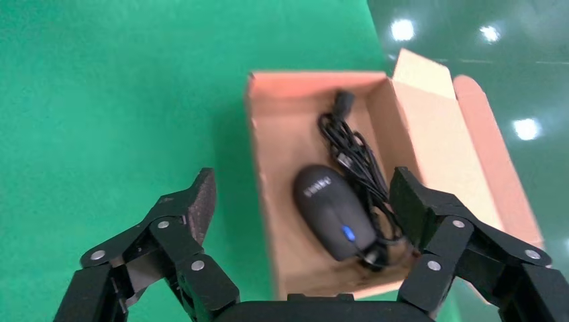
Operator: Relative to the camera, is point (341, 51) farther off than the mouse @ (332, 211)? True or false?
Robot: true
Operator: Can you tell how far point (490, 131) is from the camera? Roughly is fine. Reply in plain English.
Robot: Measured from the camera, point (490, 131) is 44 centimeters away.
Operator: So is point (279, 38) further from the camera than 20 centimeters, would you say? True or false?
Robot: true
Operator: Is point (100, 57) less than 19 centimeters away from where the picture was taken? True or false?
Robot: false
Operator: As seen in the photo, which lies farther from the camera: point (454, 222) or point (467, 33)? Reply in plain English.
Robot: Between point (454, 222) and point (467, 33), the more distant from the lens is point (467, 33).
Operator: What's the distance from my viewpoint to point (260, 86)? Roughly is fine. Reply in plain English.
Robot: Point (260, 86) lies at roughly 31 centimeters from the camera.
